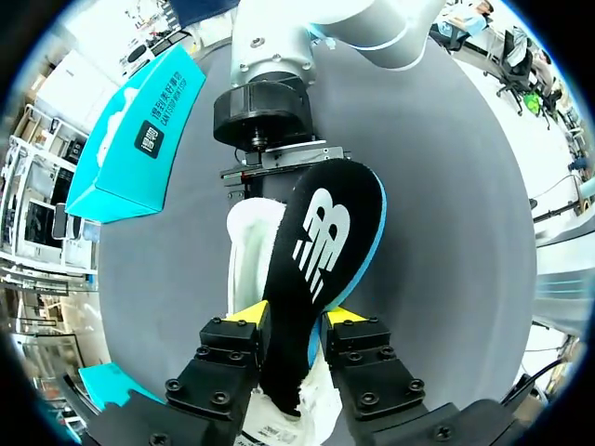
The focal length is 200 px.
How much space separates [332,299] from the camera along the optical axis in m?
0.095

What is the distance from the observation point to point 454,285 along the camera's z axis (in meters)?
0.174

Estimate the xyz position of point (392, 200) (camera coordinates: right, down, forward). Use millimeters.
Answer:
(114, -33, 211)

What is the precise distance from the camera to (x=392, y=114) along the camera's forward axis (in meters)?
0.232

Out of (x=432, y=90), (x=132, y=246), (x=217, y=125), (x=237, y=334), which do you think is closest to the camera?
(x=237, y=334)

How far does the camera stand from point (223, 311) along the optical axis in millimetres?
225

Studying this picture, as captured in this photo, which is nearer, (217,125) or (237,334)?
(237,334)

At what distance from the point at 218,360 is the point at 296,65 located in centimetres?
23.4

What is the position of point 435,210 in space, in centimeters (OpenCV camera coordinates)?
(17.1, -2.1, 19.7)

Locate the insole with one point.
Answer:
(325, 250)

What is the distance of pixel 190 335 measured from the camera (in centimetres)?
22.8

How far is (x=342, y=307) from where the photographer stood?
7.85 inches

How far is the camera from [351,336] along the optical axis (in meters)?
0.072

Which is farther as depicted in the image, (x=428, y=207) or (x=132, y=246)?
(x=132, y=246)

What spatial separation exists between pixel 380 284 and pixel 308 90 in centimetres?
30.9

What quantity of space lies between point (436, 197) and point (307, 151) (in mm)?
172

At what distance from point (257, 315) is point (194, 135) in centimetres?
34.2

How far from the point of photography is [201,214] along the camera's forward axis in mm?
259
